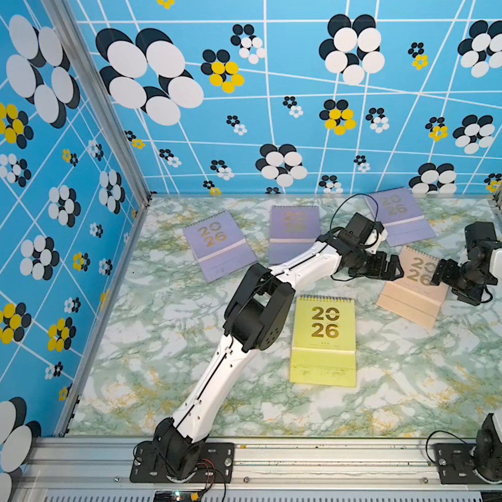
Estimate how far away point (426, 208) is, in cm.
120.3
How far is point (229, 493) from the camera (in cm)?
72.5
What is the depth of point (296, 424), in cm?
80.3
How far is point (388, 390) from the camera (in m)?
0.842
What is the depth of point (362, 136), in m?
1.103
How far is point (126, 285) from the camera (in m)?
1.023
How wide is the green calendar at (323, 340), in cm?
15.5
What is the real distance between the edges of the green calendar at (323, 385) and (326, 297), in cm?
21.2
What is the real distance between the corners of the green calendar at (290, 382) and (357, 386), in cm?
15.3
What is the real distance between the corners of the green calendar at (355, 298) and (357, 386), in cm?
21.0
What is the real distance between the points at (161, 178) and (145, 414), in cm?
70.5
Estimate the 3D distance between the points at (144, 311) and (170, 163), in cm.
46.6
